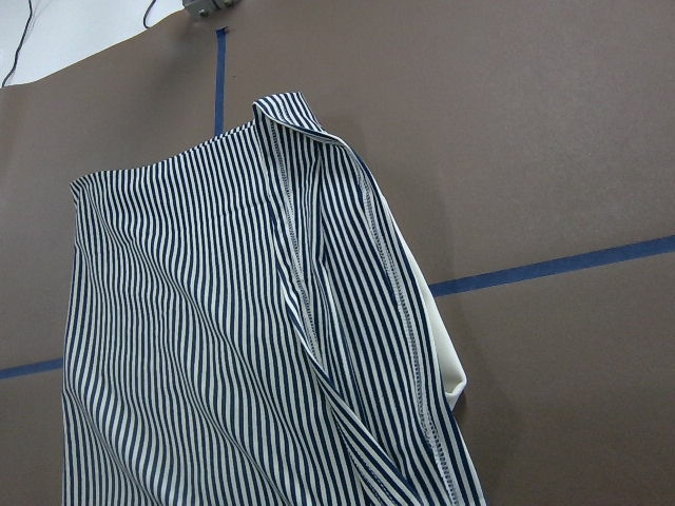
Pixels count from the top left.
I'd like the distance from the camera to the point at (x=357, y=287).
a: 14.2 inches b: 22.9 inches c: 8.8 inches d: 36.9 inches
a
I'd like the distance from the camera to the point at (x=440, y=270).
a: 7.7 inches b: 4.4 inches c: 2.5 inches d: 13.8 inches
d
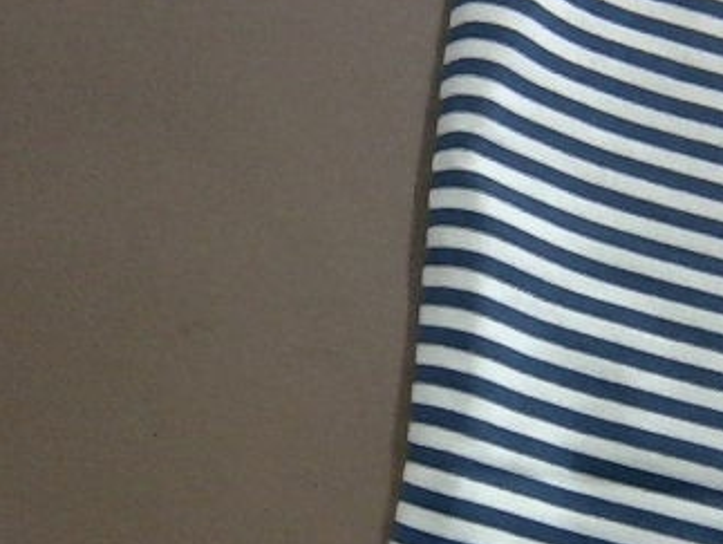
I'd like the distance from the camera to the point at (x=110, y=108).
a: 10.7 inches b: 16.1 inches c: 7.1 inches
c
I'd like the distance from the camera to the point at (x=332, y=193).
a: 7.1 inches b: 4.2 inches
a
